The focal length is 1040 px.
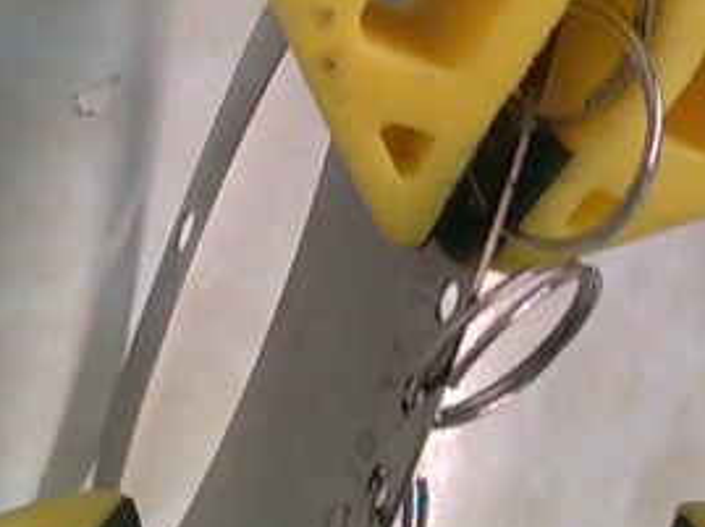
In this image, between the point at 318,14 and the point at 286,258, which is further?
the point at 286,258

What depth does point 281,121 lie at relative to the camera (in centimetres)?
22.6

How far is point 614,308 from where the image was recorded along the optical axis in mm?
249

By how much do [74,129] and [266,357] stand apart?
2.41 inches

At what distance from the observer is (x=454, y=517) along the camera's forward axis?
9.06 inches

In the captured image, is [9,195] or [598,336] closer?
[9,195]

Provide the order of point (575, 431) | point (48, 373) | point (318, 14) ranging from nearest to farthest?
point (318, 14), point (48, 373), point (575, 431)

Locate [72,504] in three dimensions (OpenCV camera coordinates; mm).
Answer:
(-23, 20, 89)

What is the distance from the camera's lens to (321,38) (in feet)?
0.27

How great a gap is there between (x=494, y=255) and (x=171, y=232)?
0.414 ft

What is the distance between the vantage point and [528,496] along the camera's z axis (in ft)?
0.78

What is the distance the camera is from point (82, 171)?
0.693ft

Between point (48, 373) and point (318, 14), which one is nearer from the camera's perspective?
point (318, 14)

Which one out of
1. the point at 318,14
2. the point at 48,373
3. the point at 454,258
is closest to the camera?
the point at 318,14

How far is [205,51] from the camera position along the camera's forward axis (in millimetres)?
222

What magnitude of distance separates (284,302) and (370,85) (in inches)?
5.44

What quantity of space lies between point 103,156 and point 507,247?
13.3 centimetres

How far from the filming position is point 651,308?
0.827 feet

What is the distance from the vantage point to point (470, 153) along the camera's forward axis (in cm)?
9.2

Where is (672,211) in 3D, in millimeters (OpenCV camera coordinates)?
(30, -5, 96)

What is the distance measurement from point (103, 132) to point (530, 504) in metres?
0.12

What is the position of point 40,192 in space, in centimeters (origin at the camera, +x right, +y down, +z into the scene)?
(-6.2, -1.4, 20.8)

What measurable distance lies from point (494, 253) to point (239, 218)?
0.13m
